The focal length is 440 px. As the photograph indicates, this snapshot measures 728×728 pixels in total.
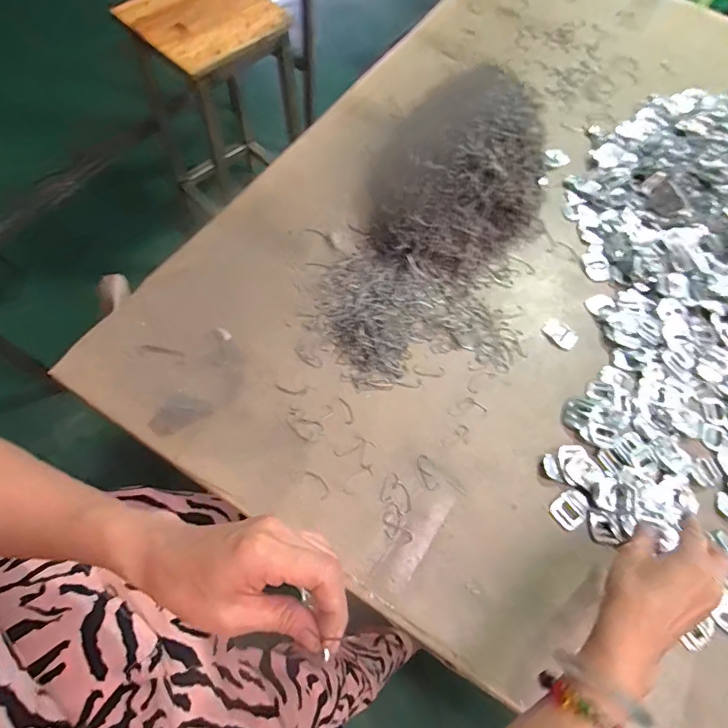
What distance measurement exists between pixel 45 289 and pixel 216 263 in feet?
3.94

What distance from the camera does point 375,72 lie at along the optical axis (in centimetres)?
69.3

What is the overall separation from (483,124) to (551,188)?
19.3cm

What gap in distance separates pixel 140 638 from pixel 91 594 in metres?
0.06

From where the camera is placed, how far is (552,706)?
292mm

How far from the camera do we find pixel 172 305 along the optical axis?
1.627 feet

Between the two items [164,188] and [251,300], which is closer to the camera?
[251,300]

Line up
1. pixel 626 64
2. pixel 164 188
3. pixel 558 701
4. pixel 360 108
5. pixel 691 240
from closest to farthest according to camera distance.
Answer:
pixel 558 701
pixel 691 240
pixel 360 108
pixel 626 64
pixel 164 188

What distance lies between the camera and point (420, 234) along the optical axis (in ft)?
1.74

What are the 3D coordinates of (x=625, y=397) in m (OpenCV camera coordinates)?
(0.293, 0.038, 0.494)

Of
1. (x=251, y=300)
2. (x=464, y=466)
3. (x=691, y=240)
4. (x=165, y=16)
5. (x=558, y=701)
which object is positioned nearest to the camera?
(x=558, y=701)

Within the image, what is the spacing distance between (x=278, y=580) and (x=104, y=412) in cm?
29.7

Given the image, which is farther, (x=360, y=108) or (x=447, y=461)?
(x=360, y=108)

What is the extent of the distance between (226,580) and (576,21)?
109.3 cm

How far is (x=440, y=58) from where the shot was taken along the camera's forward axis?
736mm

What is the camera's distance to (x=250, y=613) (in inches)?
9.91

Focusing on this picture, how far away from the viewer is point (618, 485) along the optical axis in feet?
1.46

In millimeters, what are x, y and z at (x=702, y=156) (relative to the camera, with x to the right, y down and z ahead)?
(461, -283, 602)

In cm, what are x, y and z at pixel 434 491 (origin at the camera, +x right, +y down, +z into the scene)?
(7.1, 12.7, 44.0)

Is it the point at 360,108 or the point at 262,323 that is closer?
the point at 262,323

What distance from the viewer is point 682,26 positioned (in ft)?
2.78

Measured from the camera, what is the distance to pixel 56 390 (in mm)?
1219

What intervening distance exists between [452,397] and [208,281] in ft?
1.02
